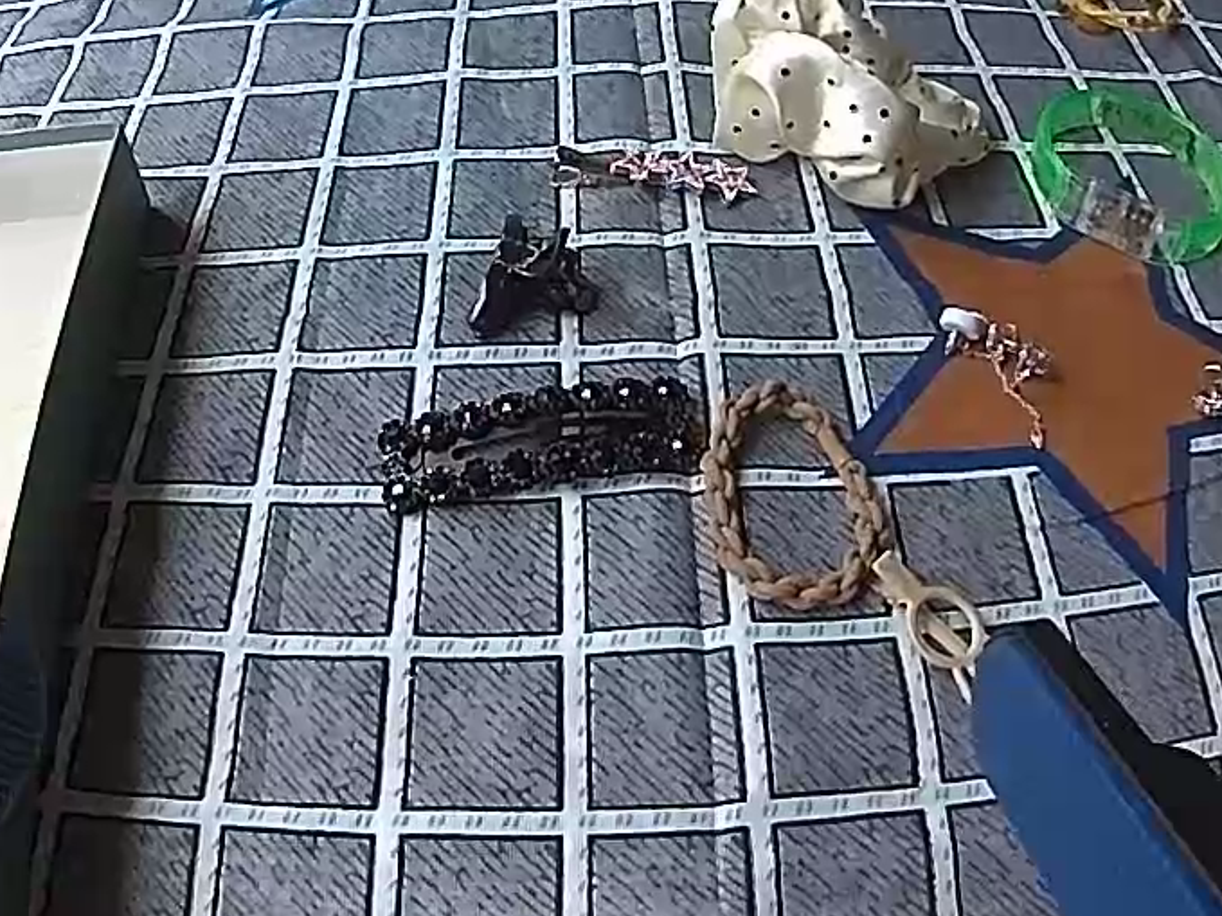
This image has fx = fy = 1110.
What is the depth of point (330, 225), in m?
0.35
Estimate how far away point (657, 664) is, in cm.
24.3
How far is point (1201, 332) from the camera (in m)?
0.29
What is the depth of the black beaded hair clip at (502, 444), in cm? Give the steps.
Real size ≈ 8.5 cm
Opposite edges: (376, 466), (701, 412)
Apparent size = sqrt((701 - 376)^2 + (466 - 412)^2) = 329 px
Distance from the camera = focal length * real size / apparent size = 1110 * 8.5 / 329 = 28.7 cm
